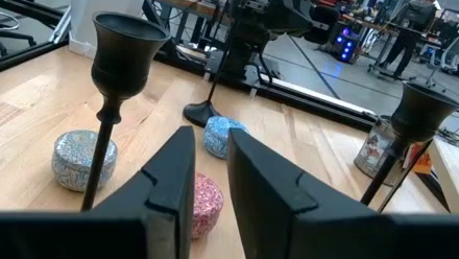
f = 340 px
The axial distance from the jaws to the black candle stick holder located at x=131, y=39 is 3.3 cm.
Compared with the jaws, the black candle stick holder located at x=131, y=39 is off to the left.
